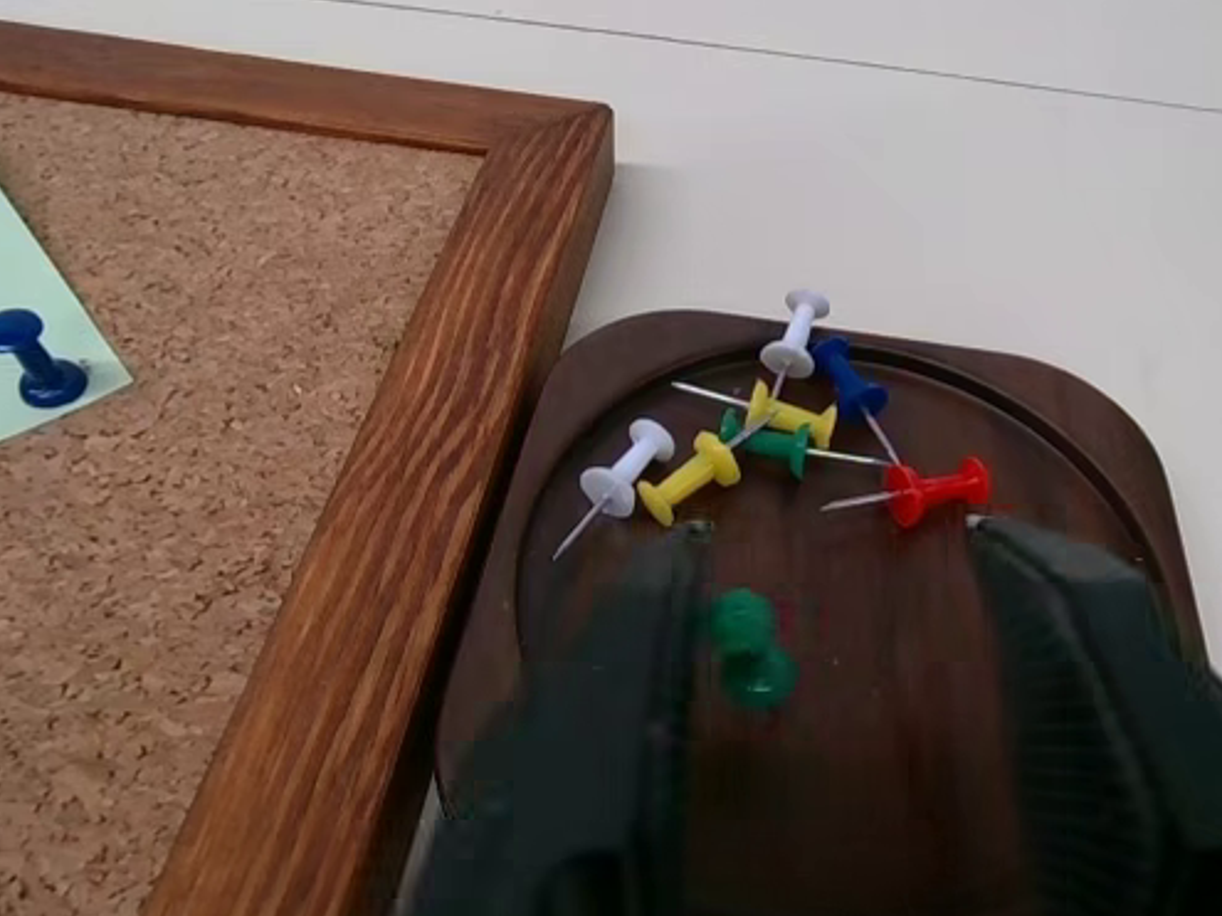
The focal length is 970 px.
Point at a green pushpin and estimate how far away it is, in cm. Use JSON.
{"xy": [746, 643], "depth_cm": 10.9}
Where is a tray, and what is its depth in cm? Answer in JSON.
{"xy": [1084, 450], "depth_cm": 14.5}
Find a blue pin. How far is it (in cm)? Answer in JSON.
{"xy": [25, 351], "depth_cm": 12.6}
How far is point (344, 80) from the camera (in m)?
0.177
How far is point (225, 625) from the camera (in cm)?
11.1
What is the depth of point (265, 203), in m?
0.157
